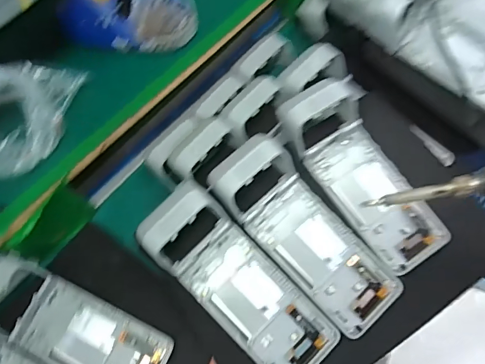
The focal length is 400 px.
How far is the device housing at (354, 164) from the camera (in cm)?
45.4
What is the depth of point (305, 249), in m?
0.398
